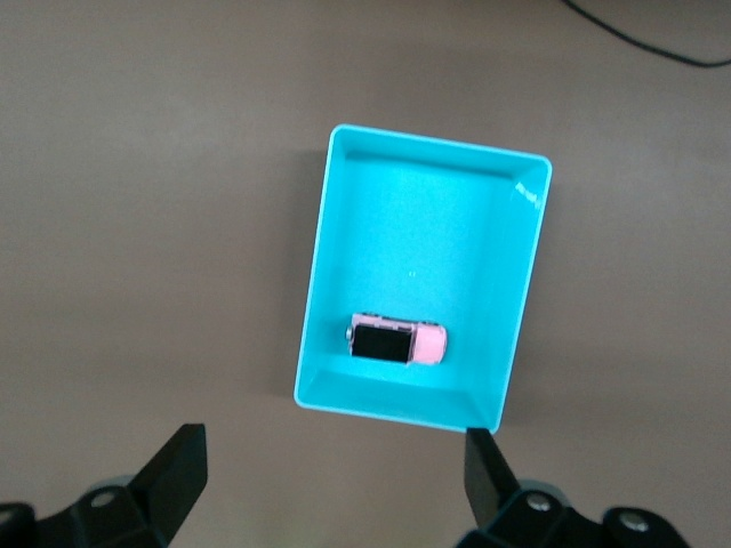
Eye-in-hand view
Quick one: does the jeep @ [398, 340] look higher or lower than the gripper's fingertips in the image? higher
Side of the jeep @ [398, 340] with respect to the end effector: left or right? right
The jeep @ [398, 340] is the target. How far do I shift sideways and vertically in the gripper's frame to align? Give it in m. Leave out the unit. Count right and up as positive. 0.051, -0.065
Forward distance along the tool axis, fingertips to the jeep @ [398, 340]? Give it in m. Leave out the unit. 0.380
